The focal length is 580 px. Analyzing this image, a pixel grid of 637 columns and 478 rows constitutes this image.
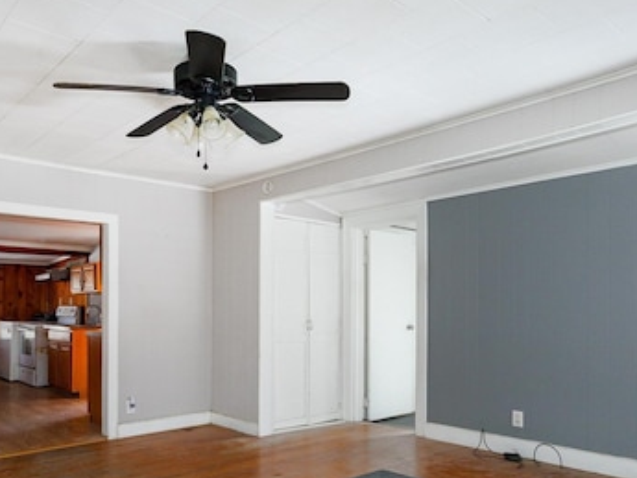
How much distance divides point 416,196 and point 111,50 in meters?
3.40

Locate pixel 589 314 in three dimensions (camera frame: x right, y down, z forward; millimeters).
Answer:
(1970, 570, 4490)

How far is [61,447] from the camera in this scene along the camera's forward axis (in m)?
4.55

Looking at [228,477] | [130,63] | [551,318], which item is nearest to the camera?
[130,63]

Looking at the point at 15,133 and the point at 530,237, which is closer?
the point at 15,133

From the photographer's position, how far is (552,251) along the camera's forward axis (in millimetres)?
4722

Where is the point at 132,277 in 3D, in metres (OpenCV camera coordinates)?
(-1.74, 0.36, 5.24)

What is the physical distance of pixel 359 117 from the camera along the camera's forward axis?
3816 mm

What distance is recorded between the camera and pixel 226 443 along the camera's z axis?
4861 mm

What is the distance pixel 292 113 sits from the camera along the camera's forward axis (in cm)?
371

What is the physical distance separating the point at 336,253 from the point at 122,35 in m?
3.85

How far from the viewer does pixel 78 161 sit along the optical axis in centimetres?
472

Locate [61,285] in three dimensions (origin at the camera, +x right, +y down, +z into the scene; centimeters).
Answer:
(-468, 84, 1012)

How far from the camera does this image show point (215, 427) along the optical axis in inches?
217

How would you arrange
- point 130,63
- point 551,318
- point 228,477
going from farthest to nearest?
point 551,318 → point 228,477 → point 130,63

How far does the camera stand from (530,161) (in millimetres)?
4533

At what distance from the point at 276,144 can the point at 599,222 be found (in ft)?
7.95

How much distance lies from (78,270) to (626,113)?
8021mm

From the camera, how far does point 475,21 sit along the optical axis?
265 centimetres

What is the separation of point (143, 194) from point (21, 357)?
15.1ft

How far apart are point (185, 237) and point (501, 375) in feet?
10.3

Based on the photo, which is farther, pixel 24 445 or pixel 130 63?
pixel 24 445

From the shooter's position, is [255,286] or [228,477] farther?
[255,286]
